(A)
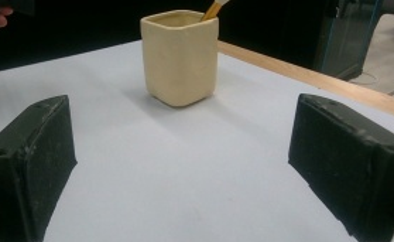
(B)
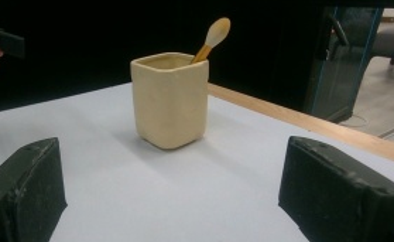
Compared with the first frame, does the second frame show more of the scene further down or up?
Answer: up
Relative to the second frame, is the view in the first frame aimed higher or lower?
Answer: lower
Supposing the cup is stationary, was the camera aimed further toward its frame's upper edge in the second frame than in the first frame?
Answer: yes
